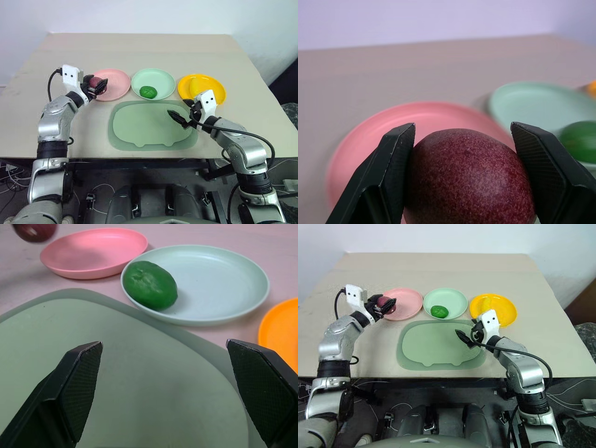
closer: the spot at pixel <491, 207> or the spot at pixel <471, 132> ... the spot at pixel <491, 207>
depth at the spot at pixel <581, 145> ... 192 mm
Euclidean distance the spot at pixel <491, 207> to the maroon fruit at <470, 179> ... 11 mm
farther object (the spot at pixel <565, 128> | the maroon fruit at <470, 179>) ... the spot at pixel <565, 128>
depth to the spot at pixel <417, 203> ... 71 mm
